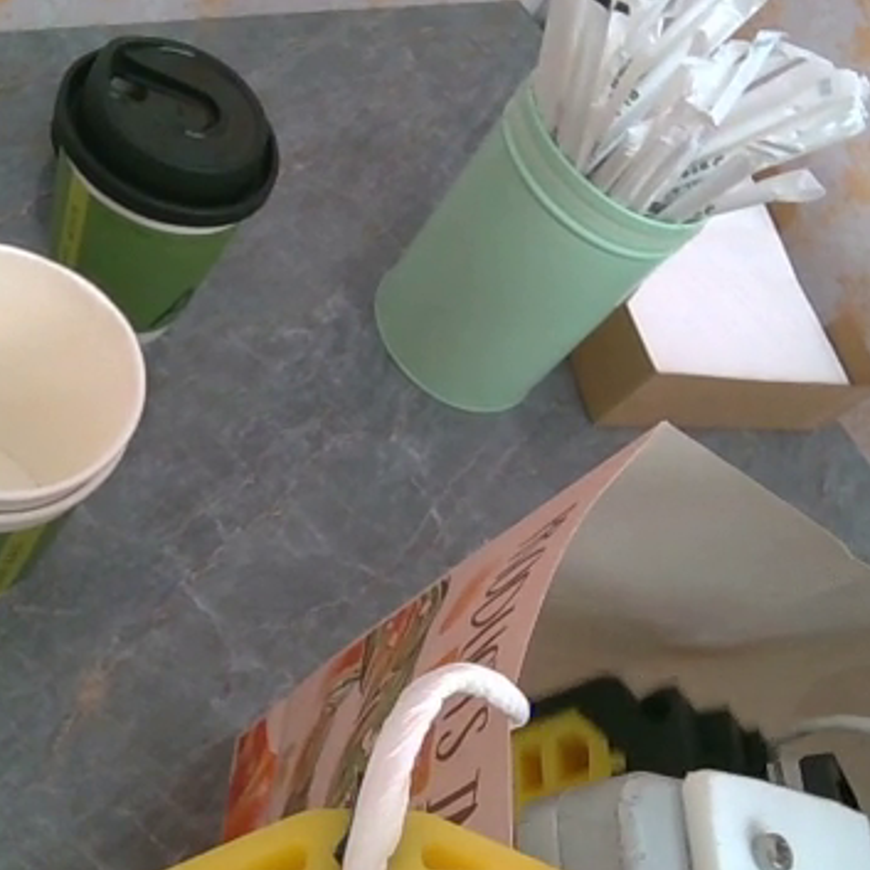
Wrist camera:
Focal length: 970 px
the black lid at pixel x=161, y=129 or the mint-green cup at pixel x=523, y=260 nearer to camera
black lid

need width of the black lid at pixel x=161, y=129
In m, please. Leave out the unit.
0.088

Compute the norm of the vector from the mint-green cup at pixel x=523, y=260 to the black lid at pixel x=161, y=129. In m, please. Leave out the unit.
0.174

